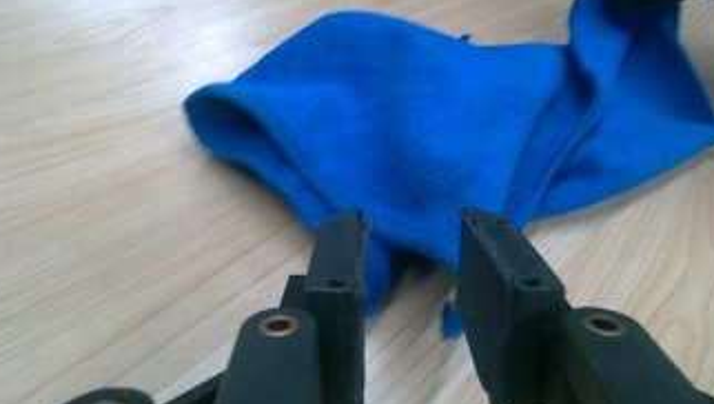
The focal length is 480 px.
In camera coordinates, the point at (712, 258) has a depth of 20.4 centimeters.
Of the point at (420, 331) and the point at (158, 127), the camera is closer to the point at (420, 331).
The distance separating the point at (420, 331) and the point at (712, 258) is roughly 14.2 centimeters.
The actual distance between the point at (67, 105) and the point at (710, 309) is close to 27.2 centimeters.
